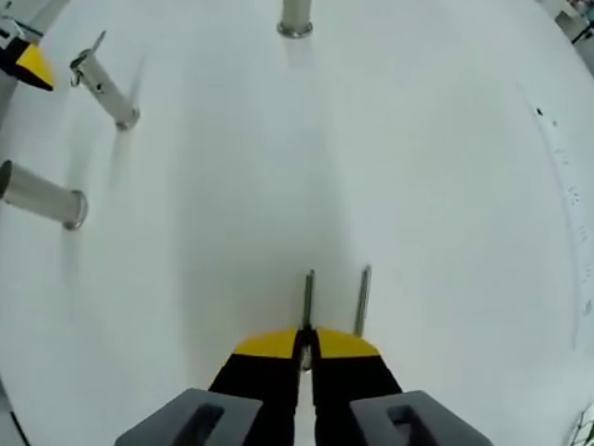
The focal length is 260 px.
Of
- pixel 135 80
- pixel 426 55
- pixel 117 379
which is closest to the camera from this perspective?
pixel 117 379

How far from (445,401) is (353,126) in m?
0.182

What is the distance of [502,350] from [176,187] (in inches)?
9.26

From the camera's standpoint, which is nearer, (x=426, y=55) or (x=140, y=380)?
(x=140, y=380)

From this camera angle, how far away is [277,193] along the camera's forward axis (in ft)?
0.443

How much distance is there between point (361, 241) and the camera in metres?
0.133

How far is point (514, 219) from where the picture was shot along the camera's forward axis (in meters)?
0.144

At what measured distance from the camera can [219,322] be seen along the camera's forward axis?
0.397 ft

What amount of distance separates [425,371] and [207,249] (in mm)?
139

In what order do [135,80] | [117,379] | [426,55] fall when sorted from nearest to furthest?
[117,379], [135,80], [426,55]

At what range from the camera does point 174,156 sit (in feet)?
0.444

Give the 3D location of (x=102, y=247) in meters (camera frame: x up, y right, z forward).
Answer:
(-0.015, -0.112, 0.123)

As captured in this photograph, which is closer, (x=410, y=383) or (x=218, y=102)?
(x=410, y=383)

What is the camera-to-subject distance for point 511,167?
15.2 cm

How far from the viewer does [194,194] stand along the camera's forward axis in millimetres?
132

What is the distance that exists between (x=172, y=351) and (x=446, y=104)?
0.236 meters

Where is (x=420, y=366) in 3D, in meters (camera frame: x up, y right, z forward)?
(-0.083, 0.070, 0.123)

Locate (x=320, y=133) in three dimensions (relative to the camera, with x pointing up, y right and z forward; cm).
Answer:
(5.0, 1.3, 14.3)

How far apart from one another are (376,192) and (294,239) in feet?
0.170

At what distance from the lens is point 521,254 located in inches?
5.49

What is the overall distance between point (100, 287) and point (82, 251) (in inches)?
1.02

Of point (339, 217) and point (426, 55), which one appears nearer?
point (339, 217)

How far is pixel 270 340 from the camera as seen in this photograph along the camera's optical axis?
96 mm
